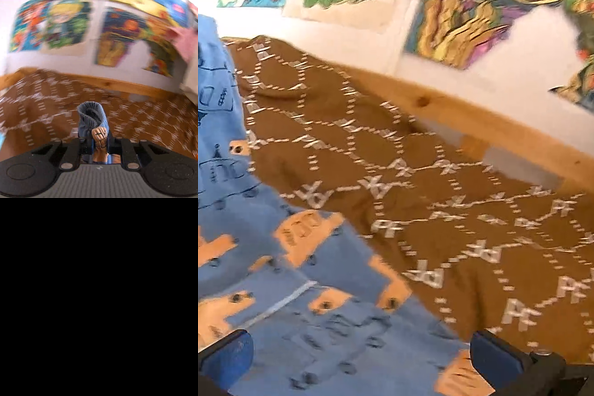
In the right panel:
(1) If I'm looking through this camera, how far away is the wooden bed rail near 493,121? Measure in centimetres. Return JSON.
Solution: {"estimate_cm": 56.0}
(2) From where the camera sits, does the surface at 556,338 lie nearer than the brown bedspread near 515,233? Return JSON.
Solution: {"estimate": true}
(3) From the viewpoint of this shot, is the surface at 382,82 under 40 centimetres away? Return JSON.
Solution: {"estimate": false}
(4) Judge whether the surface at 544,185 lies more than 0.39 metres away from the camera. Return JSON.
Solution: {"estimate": true}
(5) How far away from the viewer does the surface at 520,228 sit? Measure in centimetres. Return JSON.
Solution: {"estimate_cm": 43.4}
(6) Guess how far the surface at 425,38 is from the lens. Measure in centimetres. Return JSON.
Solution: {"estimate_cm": 62.3}
